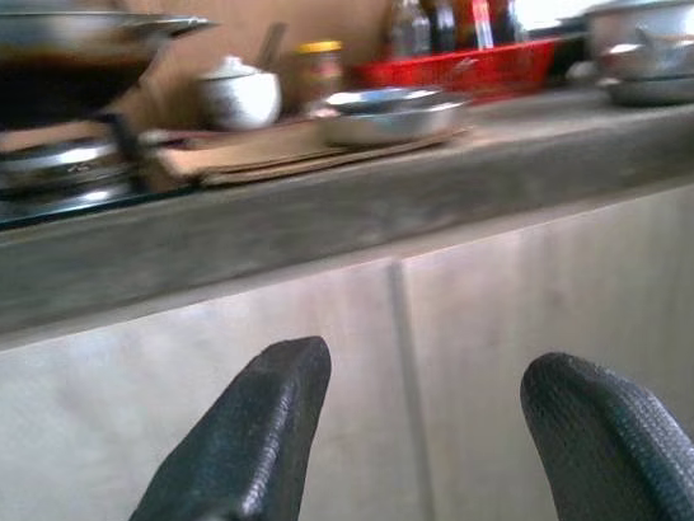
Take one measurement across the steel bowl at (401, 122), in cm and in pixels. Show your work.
Physical size ≈ 14.6 cm
Edge pixels: (323, 138), (464, 110)
Size in pixels = √((464 − 323)² + (138 − 110)²) = 144 px
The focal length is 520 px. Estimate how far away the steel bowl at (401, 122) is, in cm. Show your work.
Distance = focal length × physical size ÷ size in pixels = 520 × 14.6 ÷ 144 = 52.7 cm
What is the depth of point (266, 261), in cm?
47.7
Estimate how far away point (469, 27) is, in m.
0.832
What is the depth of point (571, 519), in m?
0.082
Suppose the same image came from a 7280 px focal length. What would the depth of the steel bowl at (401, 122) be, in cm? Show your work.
Distance = focal length × physical size ÷ size in pixels = 7280 × 14.6 ÷ 144 = 738.1 cm
